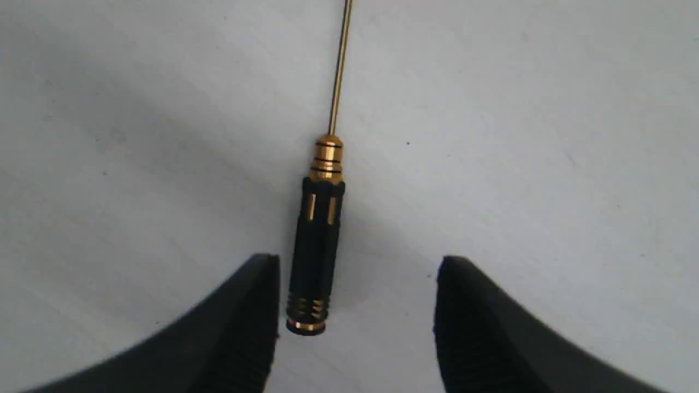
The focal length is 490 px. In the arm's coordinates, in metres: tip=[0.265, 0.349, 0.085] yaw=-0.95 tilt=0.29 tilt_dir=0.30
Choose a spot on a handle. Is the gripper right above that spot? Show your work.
Handle: pixel (317, 245)
Spot straight below the gripper: (335, 223)
Offset right in the picture: about -0.007 m
Offset up in the picture: about -0.008 m
Picture right, in the arm's axes = (cos(yaw), sin(yaw)) = (cos(-0.95), sin(-0.95)) = (0.582, -0.813)
Picture up, in the arm's axes = (-sin(yaw), cos(yaw)) = (0.813, 0.582)
Move = offset right * picture right + offset up * picture up = -0.007 * (0.582, -0.813) + (-0.008) * (0.813, 0.582) = (-0.011, 0.001) m
Goal = tip + move = (0.265, 0.349) + (-0.011, 0.001) = (0.254, 0.350) m
Length of the move = sqrt((-0.011)^2 + 0.001^2) = 0.011 m
Lined up (within 0.02 m)? 0.011 < 0.02, so yes
